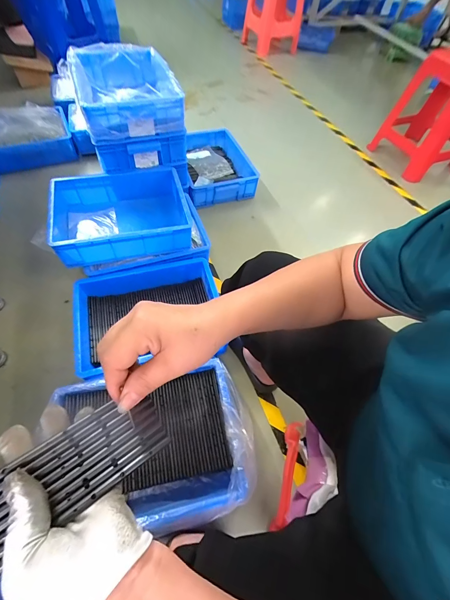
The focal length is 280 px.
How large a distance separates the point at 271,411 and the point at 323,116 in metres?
2.237

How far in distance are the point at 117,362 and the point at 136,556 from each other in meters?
0.133

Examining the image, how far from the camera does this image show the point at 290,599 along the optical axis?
0.924ft

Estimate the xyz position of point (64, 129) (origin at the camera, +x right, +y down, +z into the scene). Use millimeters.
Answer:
(-780, -832, 1339)

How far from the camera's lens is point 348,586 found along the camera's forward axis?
0.281 metres

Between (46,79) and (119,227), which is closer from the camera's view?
(119,227)

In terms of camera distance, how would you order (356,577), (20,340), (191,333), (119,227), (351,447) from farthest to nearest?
(119,227), (20,340), (351,447), (356,577), (191,333)

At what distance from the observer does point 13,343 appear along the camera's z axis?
0.831m

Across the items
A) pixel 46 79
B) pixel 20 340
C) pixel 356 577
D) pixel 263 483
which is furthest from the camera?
pixel 46 79

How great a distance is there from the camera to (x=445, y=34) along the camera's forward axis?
1.748m

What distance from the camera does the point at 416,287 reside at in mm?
244

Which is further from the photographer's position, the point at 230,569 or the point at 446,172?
the point at 446,172

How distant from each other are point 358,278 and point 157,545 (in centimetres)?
30.6

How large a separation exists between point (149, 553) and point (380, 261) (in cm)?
31.6

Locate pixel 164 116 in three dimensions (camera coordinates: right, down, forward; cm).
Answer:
(-20.1, -60.9, 91.2)

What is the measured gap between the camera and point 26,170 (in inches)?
51.64

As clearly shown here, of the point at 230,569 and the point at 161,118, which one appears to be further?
the point at 161,118

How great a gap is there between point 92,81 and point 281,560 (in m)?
1.505

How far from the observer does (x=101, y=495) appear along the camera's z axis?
222mm

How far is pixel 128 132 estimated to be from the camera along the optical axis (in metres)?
0.905

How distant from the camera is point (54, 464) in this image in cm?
22.4

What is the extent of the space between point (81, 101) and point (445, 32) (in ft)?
7.444

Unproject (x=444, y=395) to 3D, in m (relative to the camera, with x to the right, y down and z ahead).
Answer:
(0.157, 0.069, 0.197)
